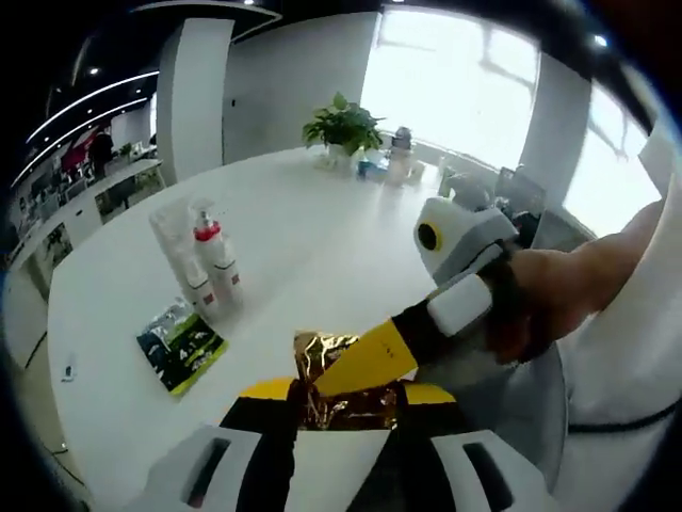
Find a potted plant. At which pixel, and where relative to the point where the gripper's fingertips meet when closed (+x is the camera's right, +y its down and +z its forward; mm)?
(341, 122), offset (-33, -745, 702)

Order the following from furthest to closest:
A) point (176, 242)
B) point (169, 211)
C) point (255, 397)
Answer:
point (176, 242) → point (169, 211) → point (255, 397)

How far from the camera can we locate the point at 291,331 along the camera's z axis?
316 mm

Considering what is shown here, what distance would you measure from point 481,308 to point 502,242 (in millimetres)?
61

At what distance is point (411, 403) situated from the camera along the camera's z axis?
0.08 meters

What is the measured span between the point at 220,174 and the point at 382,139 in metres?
0.78

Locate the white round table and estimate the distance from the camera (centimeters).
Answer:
[320,234], 52.0 centimeters

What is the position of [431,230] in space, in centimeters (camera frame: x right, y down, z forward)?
(6.2, -3.6, 16.2)

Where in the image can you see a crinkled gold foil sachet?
[325,350]

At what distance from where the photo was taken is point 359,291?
0.40m

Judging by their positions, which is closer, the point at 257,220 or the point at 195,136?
the point at 257,220

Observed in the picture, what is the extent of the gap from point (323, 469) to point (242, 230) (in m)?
0.51

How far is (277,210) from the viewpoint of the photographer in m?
0.59

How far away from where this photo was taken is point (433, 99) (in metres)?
1.52

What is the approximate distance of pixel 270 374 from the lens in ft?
0.85

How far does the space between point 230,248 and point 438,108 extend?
2243mm

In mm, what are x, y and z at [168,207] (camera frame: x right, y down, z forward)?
(-218, -86, 196)

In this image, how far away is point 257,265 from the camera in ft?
1.35

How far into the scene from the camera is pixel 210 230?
264 mm

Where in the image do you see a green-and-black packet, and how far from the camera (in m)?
(177,352), 0.243 m

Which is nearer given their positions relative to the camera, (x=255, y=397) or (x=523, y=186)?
(x=255, y=397)
